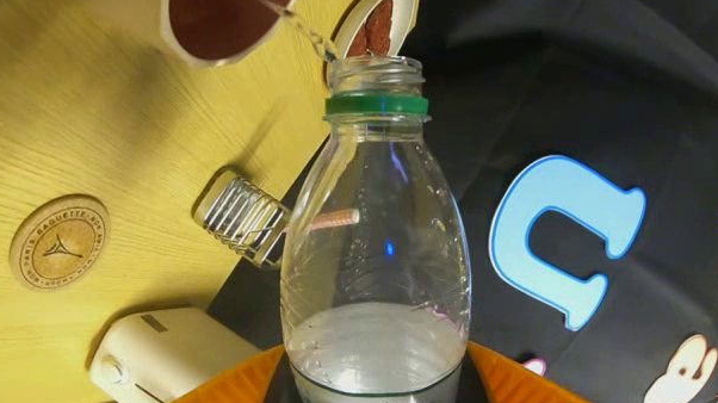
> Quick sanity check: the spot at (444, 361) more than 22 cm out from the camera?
No
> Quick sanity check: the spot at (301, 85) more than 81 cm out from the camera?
No
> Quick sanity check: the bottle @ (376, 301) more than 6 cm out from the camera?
Yes
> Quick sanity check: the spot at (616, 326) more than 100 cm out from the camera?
No
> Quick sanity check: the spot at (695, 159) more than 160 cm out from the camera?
No
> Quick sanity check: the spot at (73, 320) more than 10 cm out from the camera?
Yes
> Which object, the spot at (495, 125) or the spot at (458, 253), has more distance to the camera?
The spot at (495, 125)
